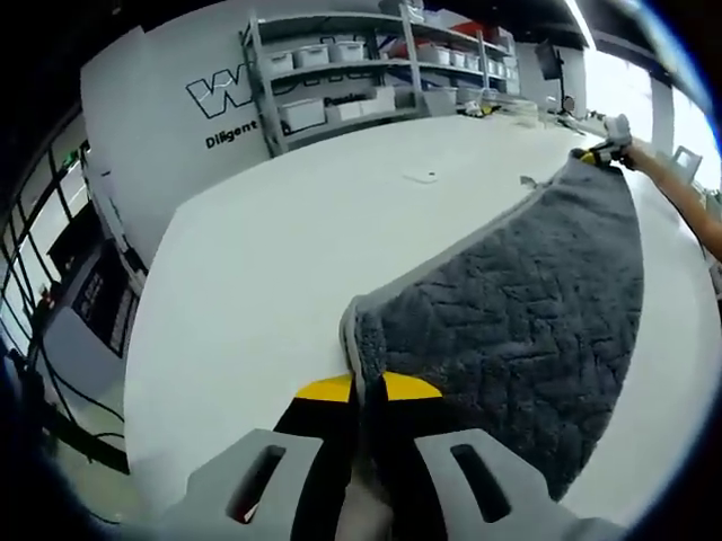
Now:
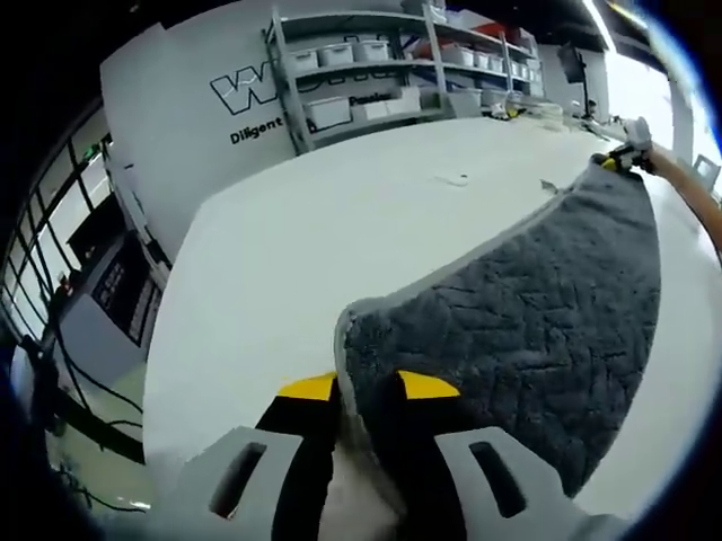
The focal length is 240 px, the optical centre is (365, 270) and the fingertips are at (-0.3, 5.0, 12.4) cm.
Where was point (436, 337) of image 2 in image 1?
[420, 335]
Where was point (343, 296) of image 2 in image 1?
[328, 297]
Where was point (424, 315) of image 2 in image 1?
[408, 312]
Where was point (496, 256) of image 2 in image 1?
[478, 251]
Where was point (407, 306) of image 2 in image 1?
[392, 303]
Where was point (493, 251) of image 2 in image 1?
[474, 246]
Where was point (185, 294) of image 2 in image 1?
[164, 299]
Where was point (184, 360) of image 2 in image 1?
[165, 365]
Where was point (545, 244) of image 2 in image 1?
[525, 237]
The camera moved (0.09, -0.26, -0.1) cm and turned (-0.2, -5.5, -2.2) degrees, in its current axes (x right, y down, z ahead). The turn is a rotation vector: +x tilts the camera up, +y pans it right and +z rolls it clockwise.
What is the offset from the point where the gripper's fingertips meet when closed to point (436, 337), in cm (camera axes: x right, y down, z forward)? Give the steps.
Same point in image 1: (420, 335)
Lens distortion: small
Without the rotation = (420, 335) rotated by (0.2, 5.5, 2.2) degrees = (442, 338)
Parallax in x = 442 − 436 = 6 px, too small to triangulate
Depth ≈ 13.3 cm
Right of the camera ≈ 4.1 cm
Down from the camera ≈ 4.0 cm
Offset = (right, down, depth) − fingertips = (4.1, 4.0, 13.3) − (-0.3, 5.0, 12.4) = (4.4, -1.0, 0.9) cm
Would the fingertips close on that exact spot? maybe
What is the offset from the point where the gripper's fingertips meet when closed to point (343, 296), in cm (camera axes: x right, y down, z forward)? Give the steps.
Same point in image 1: (328, 297)
Lens distortion: small
Without the rotation = (328, 297) rotated by (0.2, 5.5, 2.2) degrees = (350, 295)
Parallax in x = 350 − 343 = 7 px, too small to triangulate
Depth ≈ 18.4 cm
Right of the camera = (x − centre x) × depth ÷ focal length = (343 − 365) × 18.4 ÷ 240 = -1.7 cm
Down from the camera = (y − centre y) × depth ÷ focal length = (296 − 270) × 18.4 ÷ 240 = 2.0 cm
Offset = (right, down, depth) − fingertips = (-1.7, 2.0, 18.4) − (-0.3, 5.0, 12.4) = (-1.4, -3.0, 6.0) cm
Would the fingertips close on that exact spot? no
